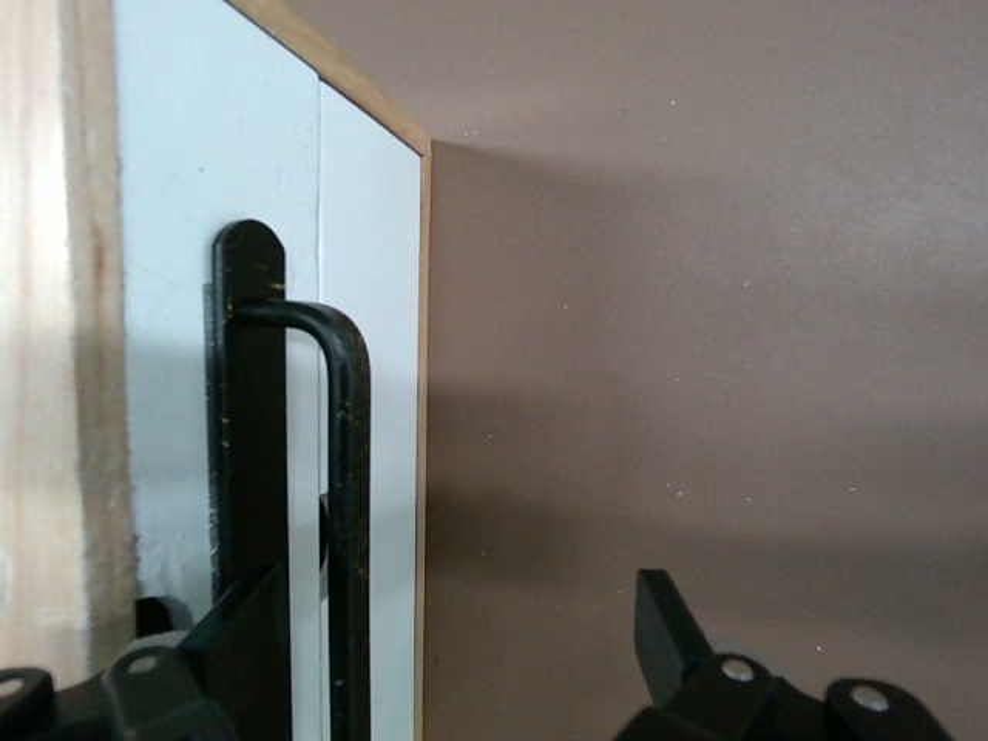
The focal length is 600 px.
* **fingertip-to-handle @ (352, 463) distance:** 5.0 cm
